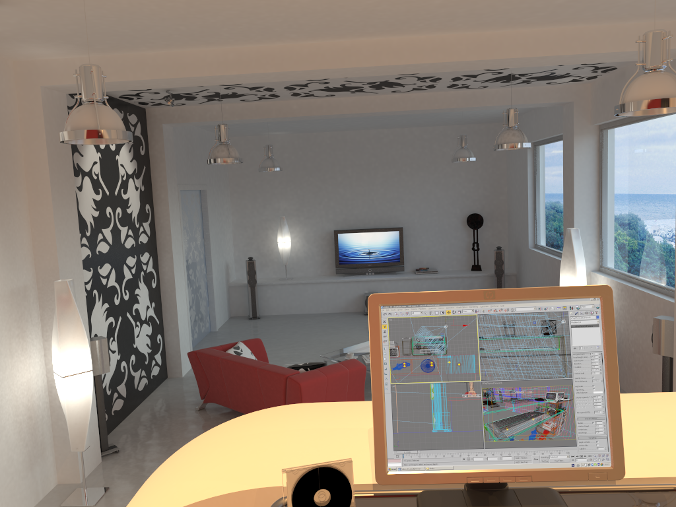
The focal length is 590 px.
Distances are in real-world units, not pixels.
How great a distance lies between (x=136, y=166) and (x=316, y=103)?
231 cm

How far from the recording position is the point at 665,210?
5.69m

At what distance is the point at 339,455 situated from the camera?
4.69 ft

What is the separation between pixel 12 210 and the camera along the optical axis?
14.8 feet

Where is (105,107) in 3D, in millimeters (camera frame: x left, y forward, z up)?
(1264, 3179, 794)

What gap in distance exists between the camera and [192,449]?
171 centimetres

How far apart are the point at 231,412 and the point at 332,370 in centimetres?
157

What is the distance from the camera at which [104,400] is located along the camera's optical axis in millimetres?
5919

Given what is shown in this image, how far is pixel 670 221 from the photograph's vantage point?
562cm

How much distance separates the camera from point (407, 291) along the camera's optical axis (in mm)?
11225

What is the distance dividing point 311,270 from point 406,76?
6354 mm

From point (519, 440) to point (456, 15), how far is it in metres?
3.48

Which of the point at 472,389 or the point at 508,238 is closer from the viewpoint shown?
the point at 472,389

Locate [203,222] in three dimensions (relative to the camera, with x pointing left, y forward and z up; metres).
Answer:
(2.31, 10.06, 0.53)

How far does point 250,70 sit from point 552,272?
612cm

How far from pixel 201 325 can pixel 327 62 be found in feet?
20.5

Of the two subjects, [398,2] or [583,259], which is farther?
[583,259]

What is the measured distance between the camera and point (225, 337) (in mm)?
9831

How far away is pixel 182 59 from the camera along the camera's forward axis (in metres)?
4.54

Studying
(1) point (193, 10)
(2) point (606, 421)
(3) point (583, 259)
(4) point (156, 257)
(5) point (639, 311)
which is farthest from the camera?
(4) point (156, 257)

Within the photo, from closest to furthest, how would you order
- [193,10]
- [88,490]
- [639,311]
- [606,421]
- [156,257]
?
[606,421]
[193,10]
[88,490]
[639,311]
[156,257]

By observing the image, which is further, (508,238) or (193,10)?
(508,238)

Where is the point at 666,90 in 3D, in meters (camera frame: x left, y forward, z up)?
(-1.64, 2.93, 0.81)
